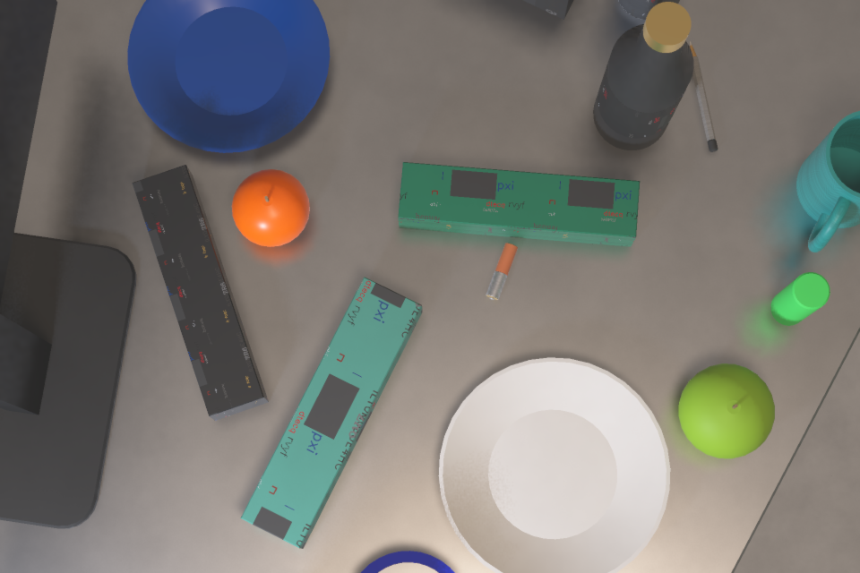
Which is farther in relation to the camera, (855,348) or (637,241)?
(855,348)

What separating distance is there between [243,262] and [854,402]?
105.1cm

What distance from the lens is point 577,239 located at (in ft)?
4.466

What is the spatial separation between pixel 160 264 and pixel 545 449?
0.325 m

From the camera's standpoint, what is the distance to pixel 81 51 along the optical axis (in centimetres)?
140.1

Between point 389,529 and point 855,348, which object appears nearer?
point 389,529

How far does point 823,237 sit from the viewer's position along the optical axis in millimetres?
1292

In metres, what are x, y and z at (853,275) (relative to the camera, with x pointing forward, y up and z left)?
(1.369, 0.009, -0.329)

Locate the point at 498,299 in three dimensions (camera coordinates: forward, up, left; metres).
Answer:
(1.362, -0.010, -0.053)

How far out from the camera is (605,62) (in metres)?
1.398

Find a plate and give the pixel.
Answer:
(554,470)

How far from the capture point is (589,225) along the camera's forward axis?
1.335 meters

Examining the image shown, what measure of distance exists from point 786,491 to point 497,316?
2.964ft

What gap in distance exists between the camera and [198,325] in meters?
1.326

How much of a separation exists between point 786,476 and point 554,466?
886 mm

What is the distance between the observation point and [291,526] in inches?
51.24

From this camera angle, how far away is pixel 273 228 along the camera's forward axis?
4.358 ft

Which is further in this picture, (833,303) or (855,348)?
(855,348)
